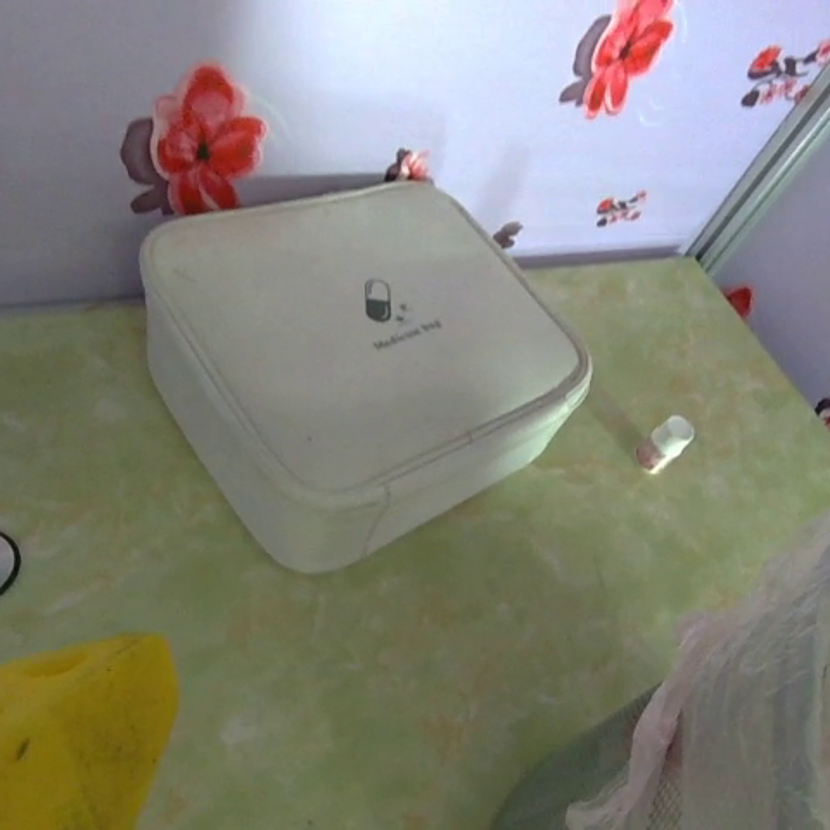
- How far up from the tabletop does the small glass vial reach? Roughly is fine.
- ~5 cm
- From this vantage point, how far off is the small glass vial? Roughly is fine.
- ~56 cm
